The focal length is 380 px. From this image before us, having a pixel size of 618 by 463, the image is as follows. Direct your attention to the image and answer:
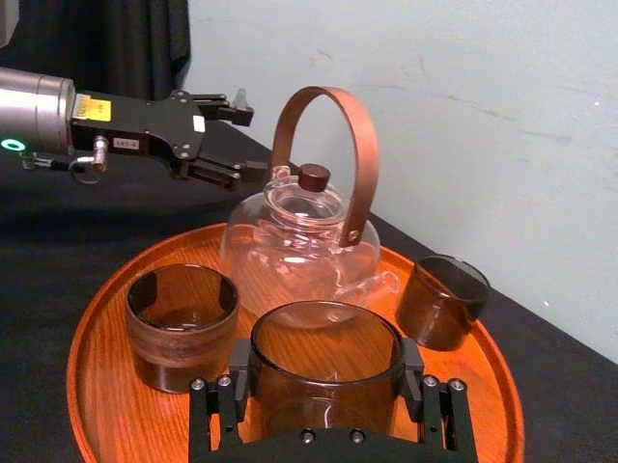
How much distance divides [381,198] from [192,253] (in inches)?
11.63

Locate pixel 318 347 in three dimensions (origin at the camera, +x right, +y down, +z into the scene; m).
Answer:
(0.004, 0.057, 0.195)

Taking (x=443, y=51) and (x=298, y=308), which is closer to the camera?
(x=298, y=308)

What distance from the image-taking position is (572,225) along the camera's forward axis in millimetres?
382

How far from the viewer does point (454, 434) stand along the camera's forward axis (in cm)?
13.9

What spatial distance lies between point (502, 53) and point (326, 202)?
0.863 feet

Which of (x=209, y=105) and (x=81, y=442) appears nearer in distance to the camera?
(x=81, y=442)

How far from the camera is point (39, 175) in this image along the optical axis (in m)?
0.485

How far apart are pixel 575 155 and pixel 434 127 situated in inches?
6.33

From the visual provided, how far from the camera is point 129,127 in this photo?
0.297 meters

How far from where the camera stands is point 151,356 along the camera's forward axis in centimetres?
22.7

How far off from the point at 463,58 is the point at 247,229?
1.049 ft

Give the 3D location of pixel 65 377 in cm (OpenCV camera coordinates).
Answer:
(-16.3, 9.3, 25.0)

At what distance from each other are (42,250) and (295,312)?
0.302 metres

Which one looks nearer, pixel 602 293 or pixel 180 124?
pixel 180 124

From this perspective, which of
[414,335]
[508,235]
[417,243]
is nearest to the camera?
[414,335]

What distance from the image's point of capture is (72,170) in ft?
0.947

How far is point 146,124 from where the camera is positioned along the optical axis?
0.304 metres

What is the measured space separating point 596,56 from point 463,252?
0.782 ft

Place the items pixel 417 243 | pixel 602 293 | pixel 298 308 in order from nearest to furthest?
pixel 298 308, pixel 602 293, pixel 417 243

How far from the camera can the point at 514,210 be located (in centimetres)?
42.2

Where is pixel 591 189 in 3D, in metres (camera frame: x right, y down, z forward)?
(0.271, -0.046, 0.363)

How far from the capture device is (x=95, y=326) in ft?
0.933
